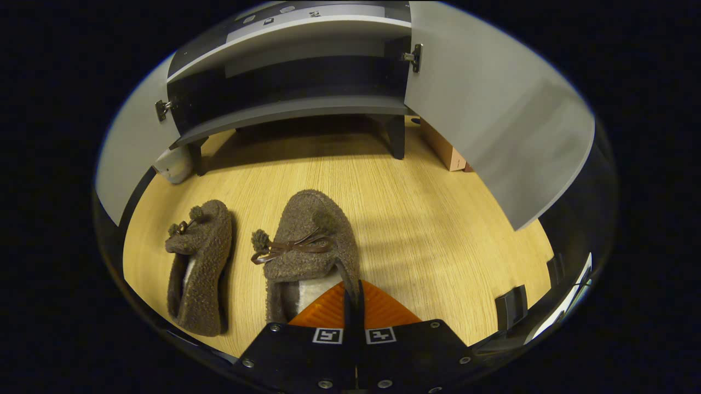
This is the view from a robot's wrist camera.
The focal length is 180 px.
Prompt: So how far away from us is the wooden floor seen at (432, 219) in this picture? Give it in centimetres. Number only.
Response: 23.0

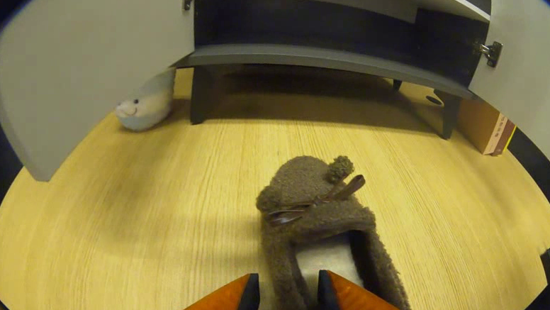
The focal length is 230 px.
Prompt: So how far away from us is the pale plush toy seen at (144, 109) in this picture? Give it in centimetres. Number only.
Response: 33.0

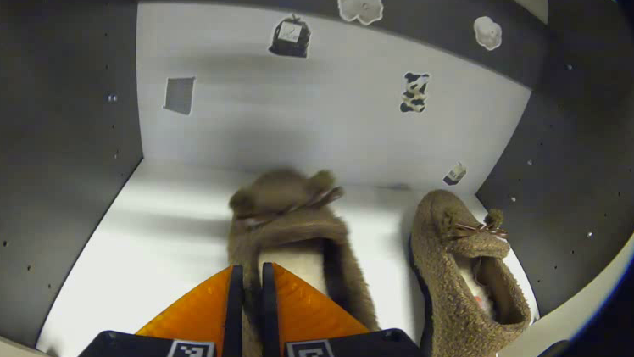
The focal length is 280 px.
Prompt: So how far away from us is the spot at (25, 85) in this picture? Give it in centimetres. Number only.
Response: 7.4

